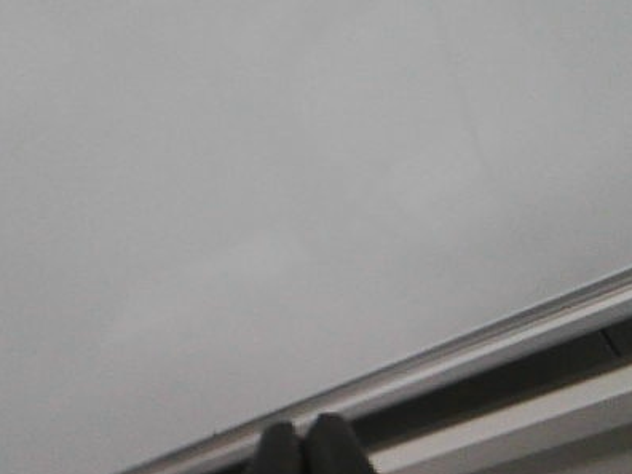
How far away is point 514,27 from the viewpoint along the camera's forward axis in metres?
0.249

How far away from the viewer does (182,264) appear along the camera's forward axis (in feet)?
1.032

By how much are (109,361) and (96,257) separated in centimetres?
5.8

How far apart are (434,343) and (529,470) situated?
9.1 centimetres

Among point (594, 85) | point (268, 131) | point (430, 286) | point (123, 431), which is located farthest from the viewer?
point (123, 431)

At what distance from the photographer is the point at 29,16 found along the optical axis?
0.265 metres

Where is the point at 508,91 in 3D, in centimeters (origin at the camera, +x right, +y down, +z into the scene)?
(6.3, -4.8, 26.0)

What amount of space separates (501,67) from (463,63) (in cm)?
1.2

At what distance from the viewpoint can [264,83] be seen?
268mm

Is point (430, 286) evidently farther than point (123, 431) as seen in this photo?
No

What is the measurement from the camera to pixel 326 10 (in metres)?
0.252

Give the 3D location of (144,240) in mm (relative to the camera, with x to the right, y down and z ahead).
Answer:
(-68, 1, 310)

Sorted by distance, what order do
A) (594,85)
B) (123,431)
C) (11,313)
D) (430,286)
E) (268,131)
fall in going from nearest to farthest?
1. (594,85)
2. (268,131)
3. (430,286)
4. (11,313)
5. (123,431)

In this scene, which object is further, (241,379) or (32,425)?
(32,425)

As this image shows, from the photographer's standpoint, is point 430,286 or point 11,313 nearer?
point 430,286

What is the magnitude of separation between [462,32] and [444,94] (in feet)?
0.070

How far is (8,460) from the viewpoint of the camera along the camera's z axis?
39.8 cm

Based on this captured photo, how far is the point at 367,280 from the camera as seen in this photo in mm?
309

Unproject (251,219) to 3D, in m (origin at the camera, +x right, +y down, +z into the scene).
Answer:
(-0.025, -0.007, 0.299)

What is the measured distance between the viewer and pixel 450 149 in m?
0.274

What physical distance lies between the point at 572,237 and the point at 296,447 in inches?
8.36

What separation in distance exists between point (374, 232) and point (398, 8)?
0.084m

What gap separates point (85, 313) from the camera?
33.5cm
